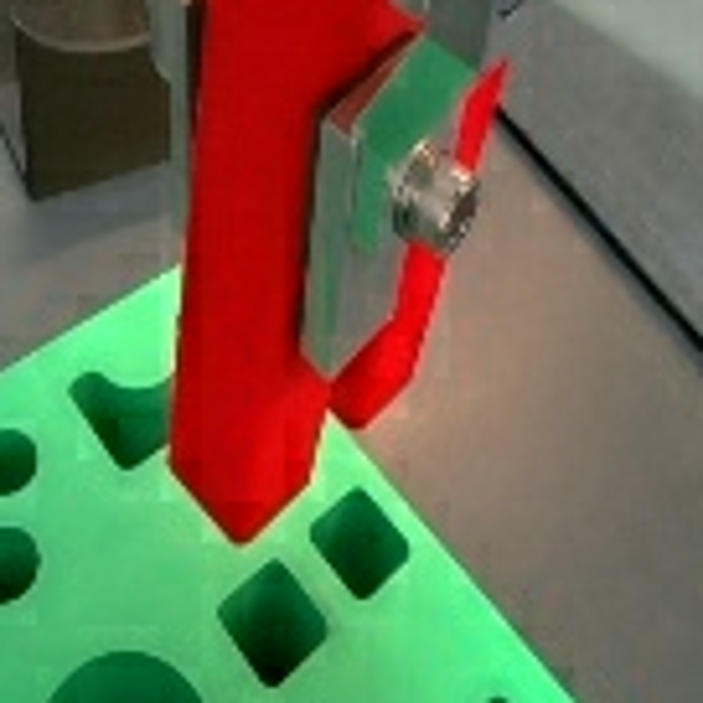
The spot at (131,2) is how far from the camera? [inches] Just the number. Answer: 19.3
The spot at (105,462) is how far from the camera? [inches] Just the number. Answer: 10.6
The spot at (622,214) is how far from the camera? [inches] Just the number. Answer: 18.7
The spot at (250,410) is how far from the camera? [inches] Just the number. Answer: 6.0
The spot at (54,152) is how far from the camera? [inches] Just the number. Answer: 15.9
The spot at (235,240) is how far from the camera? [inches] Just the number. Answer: 5.3
